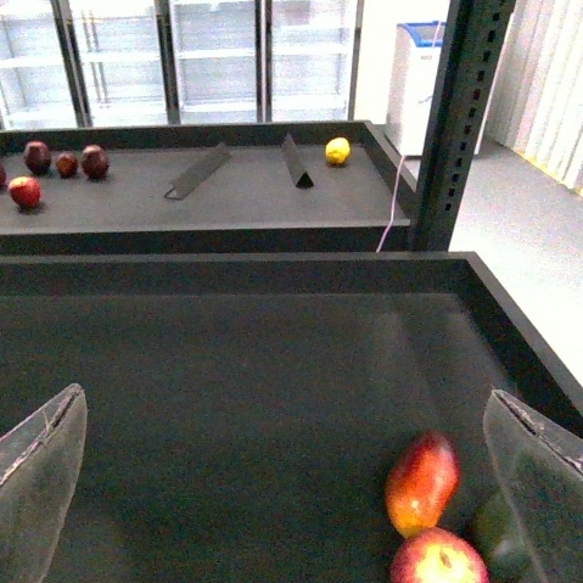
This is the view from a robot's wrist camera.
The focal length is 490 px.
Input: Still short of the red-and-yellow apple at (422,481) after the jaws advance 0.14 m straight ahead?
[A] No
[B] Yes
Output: [B]
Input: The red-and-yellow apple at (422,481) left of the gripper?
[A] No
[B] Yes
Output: [A]
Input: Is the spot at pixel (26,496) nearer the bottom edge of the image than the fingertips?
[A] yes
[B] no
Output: [A]
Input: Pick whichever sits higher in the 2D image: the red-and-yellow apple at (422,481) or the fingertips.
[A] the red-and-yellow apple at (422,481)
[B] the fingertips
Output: [B]
